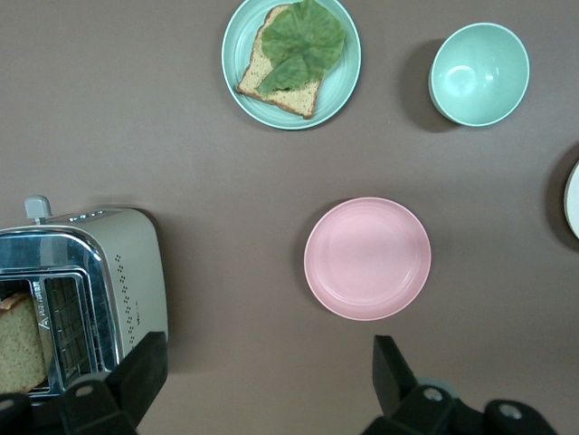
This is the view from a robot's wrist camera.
Q1. Measure the gap from the fingertips to the pink plate at column 366, row 258. Report lengths in m. A rough figure will do. Leave out the unit.
A1. 0.42

Q2. tool tip to the blue plate at column 338, row 83, in tool frame
Report lengths in m. A rough figure will do. Leave out the unit. Positive means right and up and forward.
A2. +0.08, +0.23, +0.37

